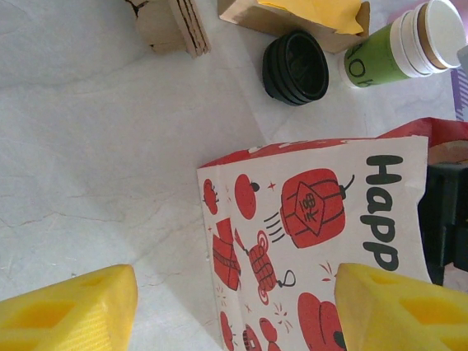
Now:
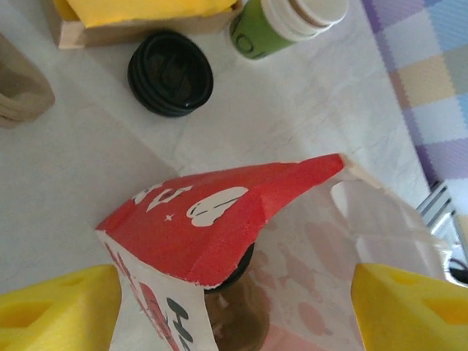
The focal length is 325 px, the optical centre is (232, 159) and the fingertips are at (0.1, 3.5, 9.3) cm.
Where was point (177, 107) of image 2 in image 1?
[298, 92]
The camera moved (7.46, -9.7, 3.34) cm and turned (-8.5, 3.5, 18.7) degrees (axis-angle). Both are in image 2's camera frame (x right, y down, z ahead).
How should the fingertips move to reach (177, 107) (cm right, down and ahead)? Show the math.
Same point in image 1: (298, 92)
Lens distortion: small
Without the rotation = (298, 92) rotated by (8.5, -3.5, -18.7) degrees = (247, 26)
Disparity in y = 26 − 107 = -81 px
Pixels from centre = 26 − 159 = -133 px
Depth = (focal length × move down − pixels from centre × move ahead) ÷ disparity = (325 × (-9.7) − (-133) × 3.34) ÷ (-81) = (-3152.5 − (-444.22)) ÷ (-81) = -2708.28 ÷ (-81) = 33.4 cm
Right of the camera = (x − centre x) × depth ÷ focal length = (177 − 232) × 33.4 ÷ 325 = -5.7 cm
Down from the camera = (y − centre y) × depth ÷ focal length = (107 − 159) × 33.4 ÷ 325 = -5.3 cm
Offset = (right, down, depth) − fingertips = (-5.7, -5.3, 33.4) − (0.1, 3.5, 9.3) = (-5.8, -8.8, 24.1) cm
Between the fingers? no
